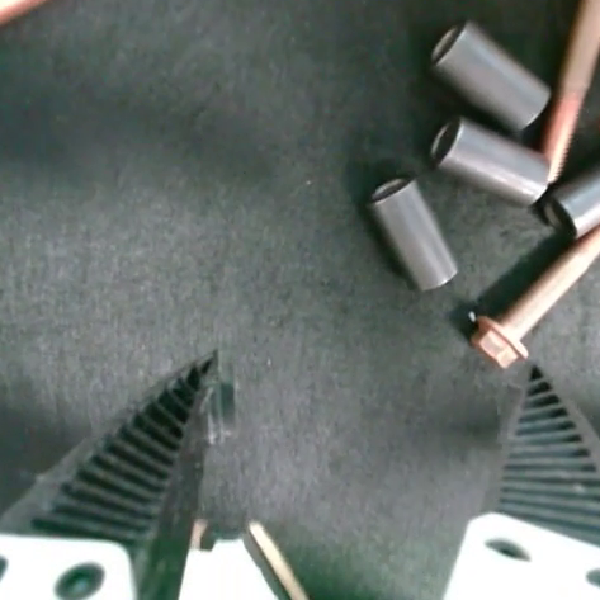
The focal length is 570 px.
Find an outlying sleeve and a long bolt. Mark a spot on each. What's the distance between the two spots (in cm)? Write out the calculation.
Outlying sleeve: at (414, 234), depth: about 17.5 cm
Long bolt: at (558, 282), depth: about 18.7 cm
Gap in the image plane: about 5.2 cm
Depth gap = 18.7 - 17.5 = 1.2 cm
Straight-line distance = sqrt(gap in the image plane^2 + depth gap^2) = sqrt(5.2^2 + 1.2^2) = 5.3 cm
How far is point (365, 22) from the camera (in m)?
0.171
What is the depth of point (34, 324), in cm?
18.4
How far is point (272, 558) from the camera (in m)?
0.207
